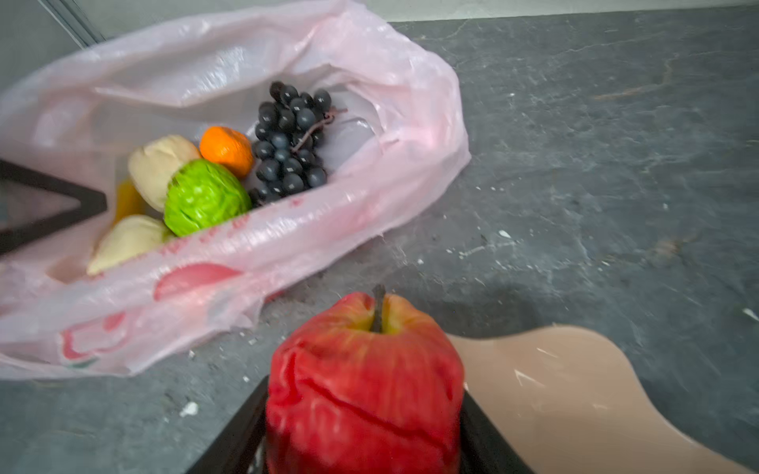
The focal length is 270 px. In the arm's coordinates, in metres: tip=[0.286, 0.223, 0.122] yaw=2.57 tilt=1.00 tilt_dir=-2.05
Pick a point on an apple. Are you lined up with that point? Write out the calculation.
Apple: at (366, 369)
Spot straight below the gripper: (359, 389)
Error right in the picture ~ 0.006 m
Error up in the picture ~ 0.003 m
Picture right, in the arm's axes = (cos(yaw), sin(yaw)) = (cos(2.57), sin(2.57)) = (-0.841, 0.541)
Picture up, in the arm's axes = (-sin(yaw), cos(yaw)) = (-0.541, -0.841)
Move = error right * picture right + error up * picture up = 0.006 * (-0.841, 0.541) + 0.003 * (-0.541, -0.841) = (-0.007, 0.001) m
Goal = tip + move = (0.286, 0.223) + (-0.007, 0.001) = (0.279, 0.224) m
Distance to move = sqrt((-0.007)**2 + 0.001**2) = 0.007 m
Lined up (within 0.02 m)? 0.007 < 0.02, so yes
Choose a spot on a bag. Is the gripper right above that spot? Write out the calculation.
Bag: at (370, 82)
Spot straight below the gripper: (359, 389)
Error right in the picture ~ 0.007 m
Error up in the picture ~ 0.197 m
Picture right, in the arm's axes = (cos(yaw), sin(yaw)) = (cos(2.57), sin(2.57)) = (-0.841, 0.541)
Picture up, in the arm's axes = (-sin(yaw), cos(yaw)) = (-0.541, -0.841)
Move = error right * picture right + error up * picture up = 0.007 * (-0.841, 0.541) + 0.197 * (-0.541, -0.841) = (-0.112, -0.162) m
Goal = tip + move = (0.286, 0.223) + (-0.112, -0.162) = (0.174, 0.061) m
Distance to move = sqrt((-0.112)**2 + (-0.162)**2) = 0.197 m
Lined up (within 0.02 m)? 0.197 >= 0.02, so no
